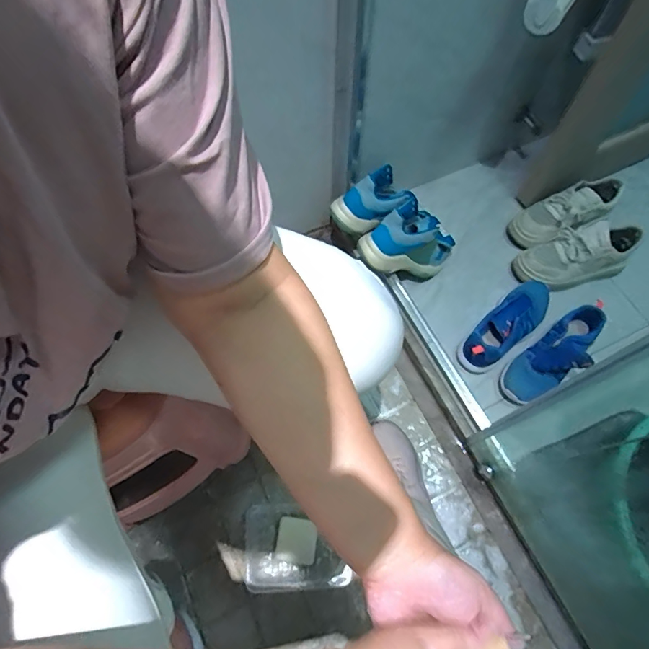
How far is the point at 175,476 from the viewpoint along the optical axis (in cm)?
68.8

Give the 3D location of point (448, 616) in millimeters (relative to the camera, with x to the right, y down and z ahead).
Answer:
(91, 215, 312)

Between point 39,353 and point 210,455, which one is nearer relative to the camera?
point 39,353

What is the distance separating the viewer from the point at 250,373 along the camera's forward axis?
0.324 m

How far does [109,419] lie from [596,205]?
1117 mm

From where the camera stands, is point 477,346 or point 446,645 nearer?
point 446,645

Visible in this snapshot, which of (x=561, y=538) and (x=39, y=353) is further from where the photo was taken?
(x=561, y=538)

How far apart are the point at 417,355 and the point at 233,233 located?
0.701m

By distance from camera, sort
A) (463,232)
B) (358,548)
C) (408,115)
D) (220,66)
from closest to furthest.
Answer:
(220,66) → (358,548) → (408,115) → (463,232)

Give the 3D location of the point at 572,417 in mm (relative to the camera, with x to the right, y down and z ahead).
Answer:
(514, 194, 880)

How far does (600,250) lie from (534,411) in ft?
1.309

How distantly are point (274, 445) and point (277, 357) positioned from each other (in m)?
0.069

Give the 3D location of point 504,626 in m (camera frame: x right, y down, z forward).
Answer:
(0.134, 0.225, 0.317)

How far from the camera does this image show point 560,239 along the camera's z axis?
0.980 metres

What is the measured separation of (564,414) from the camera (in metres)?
0.877

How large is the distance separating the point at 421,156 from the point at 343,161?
0.276 metres

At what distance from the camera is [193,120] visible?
23.5cm

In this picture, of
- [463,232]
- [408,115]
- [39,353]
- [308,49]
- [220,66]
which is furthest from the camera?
[463,232]

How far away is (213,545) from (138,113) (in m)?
0.793

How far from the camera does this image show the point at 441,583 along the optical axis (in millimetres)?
317

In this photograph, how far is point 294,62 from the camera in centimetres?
72.6

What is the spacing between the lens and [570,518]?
0.790 meters

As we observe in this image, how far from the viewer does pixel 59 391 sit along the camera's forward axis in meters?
0.303
